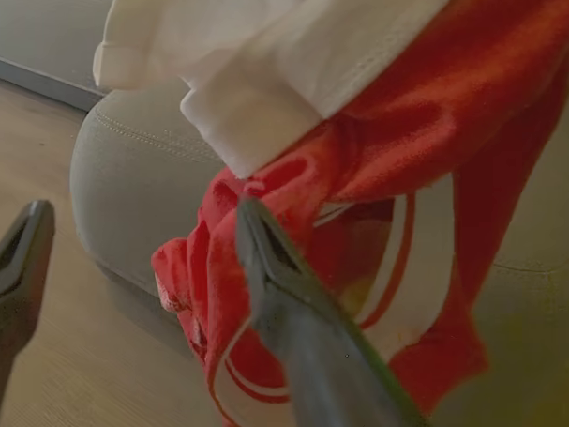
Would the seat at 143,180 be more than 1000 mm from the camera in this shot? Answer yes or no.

no

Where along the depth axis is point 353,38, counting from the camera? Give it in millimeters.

129 mm

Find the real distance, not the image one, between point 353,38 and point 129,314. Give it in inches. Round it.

27 in

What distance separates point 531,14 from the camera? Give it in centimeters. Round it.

13 cm

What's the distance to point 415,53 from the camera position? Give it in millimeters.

133 mm

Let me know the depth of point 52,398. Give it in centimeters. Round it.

59 cm

